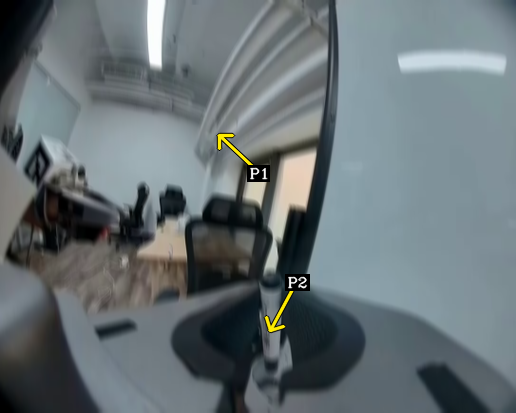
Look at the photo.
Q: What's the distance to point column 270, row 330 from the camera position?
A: 10 centimetres
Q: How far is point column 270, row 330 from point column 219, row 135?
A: 210 centimetres
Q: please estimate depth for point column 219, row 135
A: 183 centimetres
